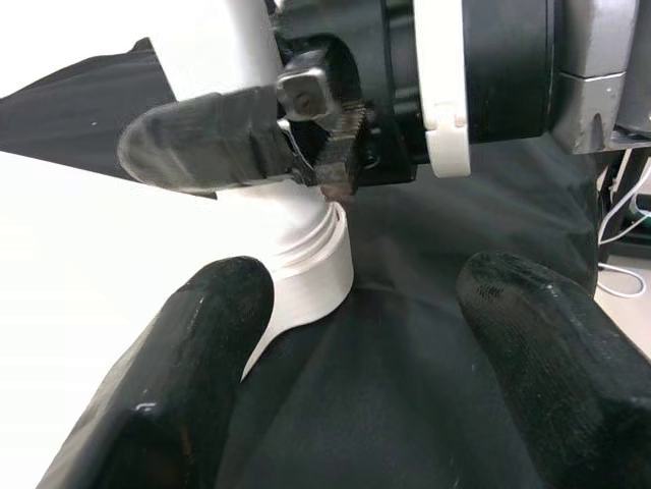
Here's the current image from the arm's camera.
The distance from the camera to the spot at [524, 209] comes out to 223 mm.
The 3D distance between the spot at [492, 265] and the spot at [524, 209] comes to 154 mm.
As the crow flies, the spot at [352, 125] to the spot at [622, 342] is 70 mm.
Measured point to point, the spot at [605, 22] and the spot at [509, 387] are 76 mm apart.
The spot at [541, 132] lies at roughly 105 mm from the camera.
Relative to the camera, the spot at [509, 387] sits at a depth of 79 mm.
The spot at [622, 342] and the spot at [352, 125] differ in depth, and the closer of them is the spot at [622, 342].
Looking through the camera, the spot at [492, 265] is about 88 mm away.
